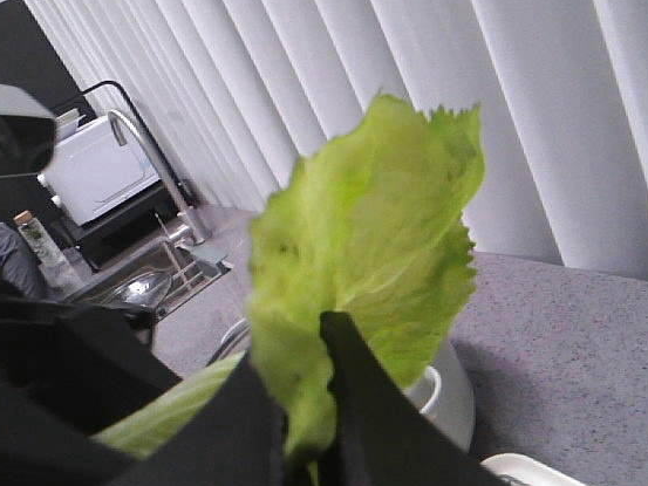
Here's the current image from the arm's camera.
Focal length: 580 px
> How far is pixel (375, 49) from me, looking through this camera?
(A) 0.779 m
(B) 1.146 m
(A)
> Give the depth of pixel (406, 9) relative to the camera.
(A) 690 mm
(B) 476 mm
(A)
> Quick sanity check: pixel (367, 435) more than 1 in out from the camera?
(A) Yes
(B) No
(A)
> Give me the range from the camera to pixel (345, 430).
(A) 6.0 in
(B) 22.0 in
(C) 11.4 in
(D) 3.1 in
(D)
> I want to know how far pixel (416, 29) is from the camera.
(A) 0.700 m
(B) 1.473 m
(A)
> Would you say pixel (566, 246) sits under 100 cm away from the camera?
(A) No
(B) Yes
(B)
